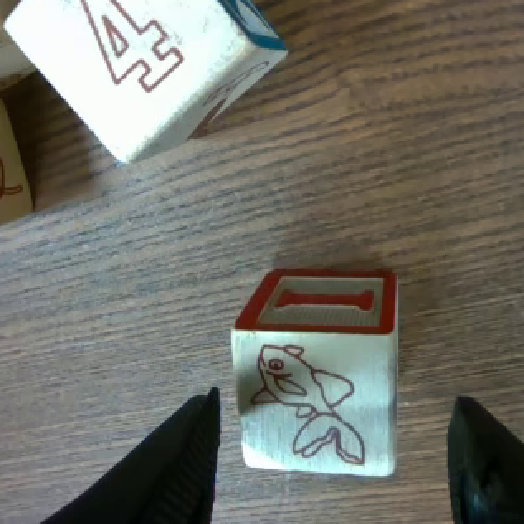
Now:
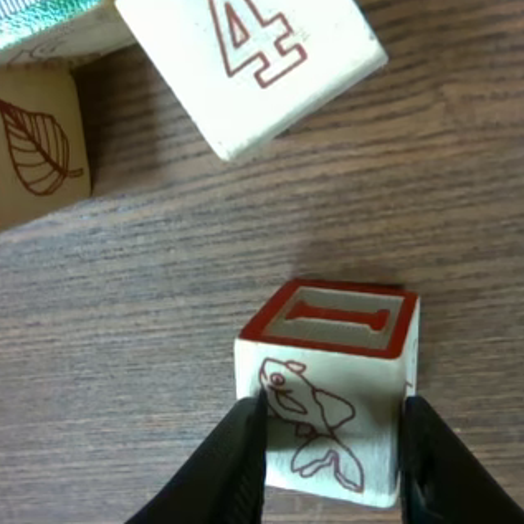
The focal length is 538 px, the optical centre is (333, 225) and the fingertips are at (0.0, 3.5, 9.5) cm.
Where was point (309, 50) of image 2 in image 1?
[185, 52]
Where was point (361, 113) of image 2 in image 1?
[272, 106]
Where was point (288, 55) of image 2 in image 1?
[166, 59]
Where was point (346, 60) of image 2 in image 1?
[219, 57]
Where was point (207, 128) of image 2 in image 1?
[104, 135]
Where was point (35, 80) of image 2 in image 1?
out of view
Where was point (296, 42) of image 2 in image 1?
[172, 45]
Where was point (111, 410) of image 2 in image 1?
[81, 413]
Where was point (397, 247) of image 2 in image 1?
[323, 231]
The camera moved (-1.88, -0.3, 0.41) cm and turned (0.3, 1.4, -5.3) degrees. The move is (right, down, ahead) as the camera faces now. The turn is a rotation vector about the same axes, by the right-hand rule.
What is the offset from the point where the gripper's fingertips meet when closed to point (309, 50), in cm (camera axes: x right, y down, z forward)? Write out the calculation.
Match in image 1: (185, 52)
Lens distortion: small
With the camera's turn undone = (185, 52) rotated by (-0.3, -1.4, 5.3) degrees = (188, 40)
Disparity in x = 188 - 309 = -121 px
Pixels from centre = 188 - 333 = -145 px
Depth = (focal length × move right - pixels from centre × move ahead) / disparity = (538 × (-1.88) - (-145) × 0.41) / (-121) = (-1011.44 - (-59.45)) / (-121) = -951.99 / (-121) = 7.9 cm
Right of the camera = (x - centre x) × depth / focal length = (309 - 333) × 7.9 / 538 = -0.4 cm
Down from the camera = (y - centre y) × depth / focal length = (50 - 225) × 7.9 / 538 = -2.6 cm
From the fingertips = (right, down, depth) - fingertips = (-0.4, -2.6, 7.9) - (0.0, 3.5, 9.5) = (-0.4, -6.1, -1.6) cm
Is that point where the fingertips would close? no
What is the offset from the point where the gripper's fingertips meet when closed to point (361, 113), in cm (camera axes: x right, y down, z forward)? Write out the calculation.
Match in image 1: (272, 106)
Lens distortion: small
With the camera's turn undone = (272, 106) rotated by (-0.3, -1.4, 5.3) degrees = (270, 103)
Disparity in x = 270 - 361 = -91 px
Pixels from centre = 270 - 333 = -63 px
Depth = (focal length × move right - pixels from centre × move ahead) / disparity = (538 × (-1.88) - (-63) × 0.41) / (-91) = (-1011.44 - (-25.83)) / (-91) = -985.61 / (-91) = 10.8 cm
Right of the camera = (x - centre x) × depth / focal length = (361 - 333) × 10.8 / 538 = 0.6 cm
Down from the camera = (y - centre y) × depth / focal length = (113 - 225) × 10.8 / 538 = -2.2 cm
From the fingertips = (right, down, depth) - fingertips = (0.6, -2.2, 10.8) - (0.0, 3.5, 9.5) = (0.6, -5.7, 1.3) cm
Is that point where the fingertips would close? no
